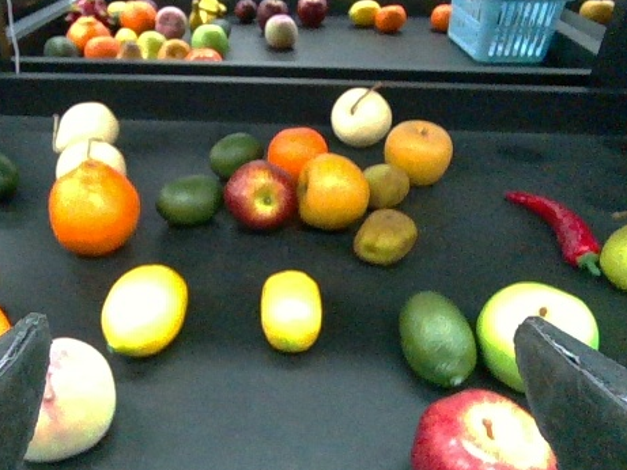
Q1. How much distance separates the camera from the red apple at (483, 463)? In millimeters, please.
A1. 312 millimeters.

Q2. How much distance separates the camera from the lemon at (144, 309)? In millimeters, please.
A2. 470 millimeters.

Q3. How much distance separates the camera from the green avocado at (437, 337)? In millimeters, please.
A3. 442 millimeters.

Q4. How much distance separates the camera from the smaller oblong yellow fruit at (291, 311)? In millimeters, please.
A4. 475 millimeters.

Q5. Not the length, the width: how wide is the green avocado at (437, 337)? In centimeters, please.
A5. 5.9 centimeters.

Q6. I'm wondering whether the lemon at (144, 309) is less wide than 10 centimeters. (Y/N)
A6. Y.

